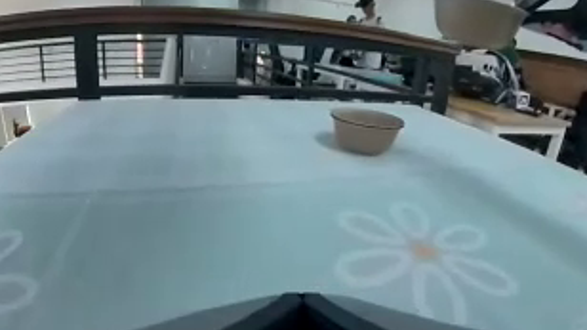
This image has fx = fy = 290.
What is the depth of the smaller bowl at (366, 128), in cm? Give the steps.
True size ≈ 9.7 cm
Opposite edges: (331, 122), (394, 138)
Size in the image = √((394 - 331)² + (138 - 122)²) = 65 px
Depth = focal length × true size / size in the image = 290 × 9.7 / 65 = 43.3 cm
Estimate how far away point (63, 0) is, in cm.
434.2
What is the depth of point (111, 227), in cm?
21.3
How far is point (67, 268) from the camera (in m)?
0.16
